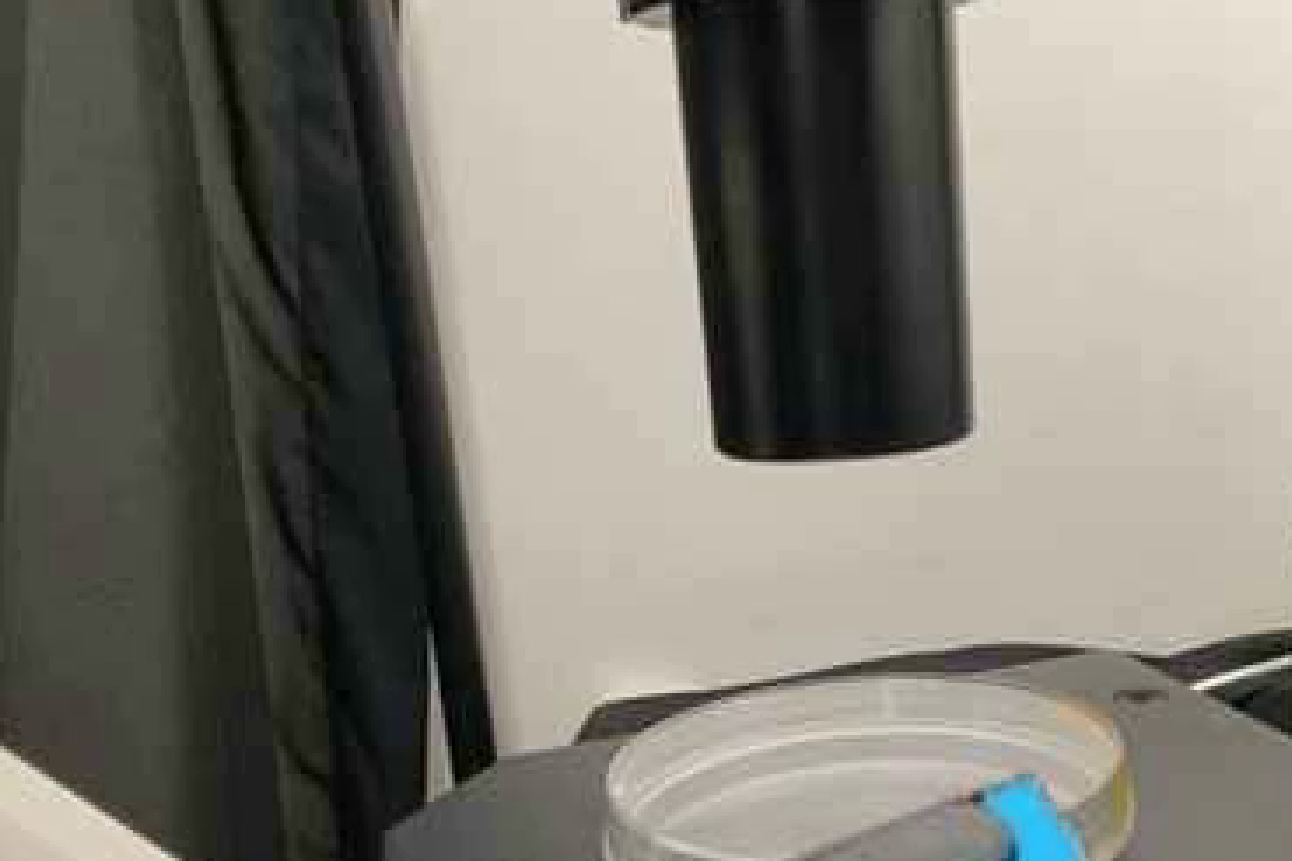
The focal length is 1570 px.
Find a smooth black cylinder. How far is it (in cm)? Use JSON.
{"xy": [814, 82], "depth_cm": 21.9}
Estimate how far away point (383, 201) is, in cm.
89.0
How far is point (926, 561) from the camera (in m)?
1.025
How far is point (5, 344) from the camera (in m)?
0.943
